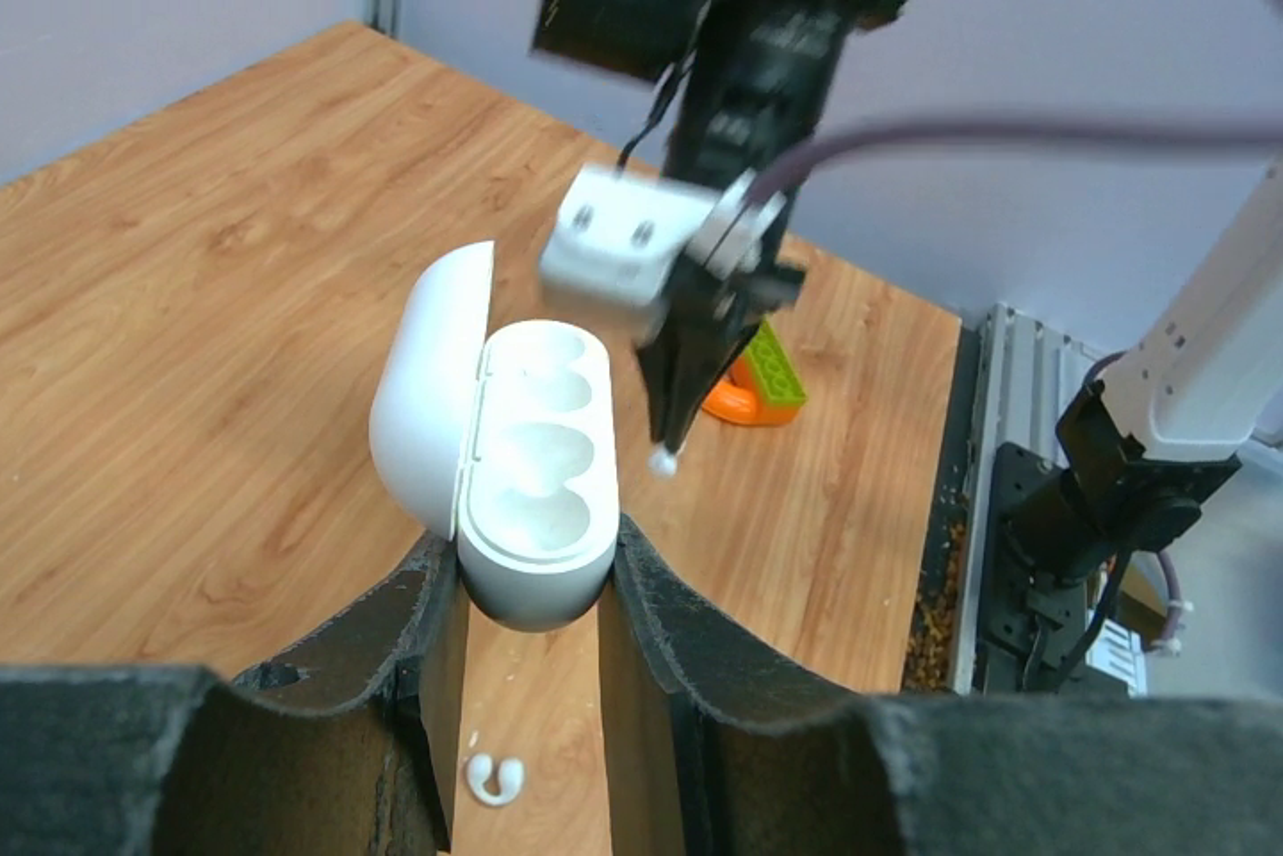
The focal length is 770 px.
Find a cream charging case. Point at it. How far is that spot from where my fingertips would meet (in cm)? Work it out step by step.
Where the fingertips would meet: at (537, 525), depth ~ 14.9 cm
Cream charging case: at (506, 464), depth ~ 11.8 cm
Forward = object depth - fingertip depth = 11.8 - 14.9 = -3.1 cm
Right of the fingertips ~ -0.4 cm
Down from the fingertips ~ -1.3 cm
Total distance = sqrt(forward**2 + right**2 + down**2) = sqrt((-3.1)**2 + (-0.4)**2 + (-1.3)**2) = 3.4 cm
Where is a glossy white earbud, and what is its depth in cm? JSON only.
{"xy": [482, 765], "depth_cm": 38.0}
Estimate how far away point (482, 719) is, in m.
0.40
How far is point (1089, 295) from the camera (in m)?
0.73
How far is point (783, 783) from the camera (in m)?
0.05
